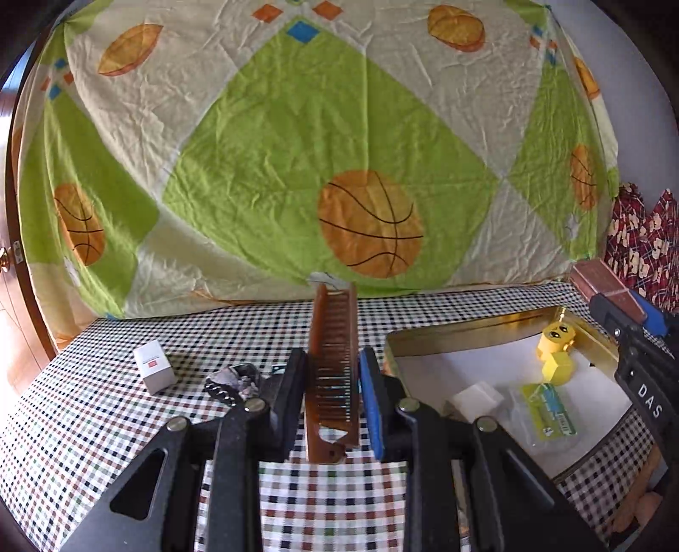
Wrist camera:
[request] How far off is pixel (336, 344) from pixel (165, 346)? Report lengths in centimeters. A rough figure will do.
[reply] Roughly 32 centimeters
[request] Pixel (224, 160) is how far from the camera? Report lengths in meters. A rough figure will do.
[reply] Roughly 0.30 meters
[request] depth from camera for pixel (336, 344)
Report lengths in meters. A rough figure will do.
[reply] Roughly 0.13 meters
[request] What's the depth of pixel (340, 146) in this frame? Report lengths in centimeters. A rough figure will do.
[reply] Roughly 31 centimeters
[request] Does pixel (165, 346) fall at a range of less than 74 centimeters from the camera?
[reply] Yep
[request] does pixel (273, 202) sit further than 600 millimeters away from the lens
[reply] Nope
